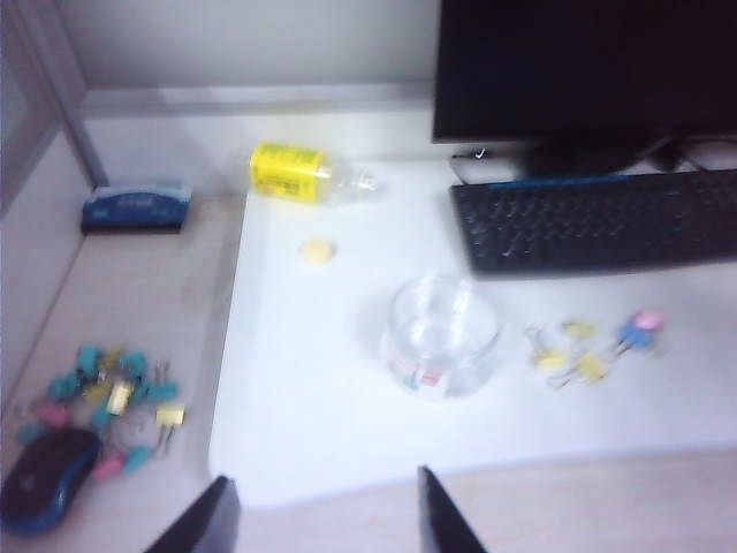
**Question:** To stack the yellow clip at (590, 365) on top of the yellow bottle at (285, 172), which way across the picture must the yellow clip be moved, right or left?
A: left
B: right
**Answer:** A: left

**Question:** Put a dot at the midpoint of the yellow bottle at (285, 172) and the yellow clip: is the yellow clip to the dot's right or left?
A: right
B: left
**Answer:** A: right

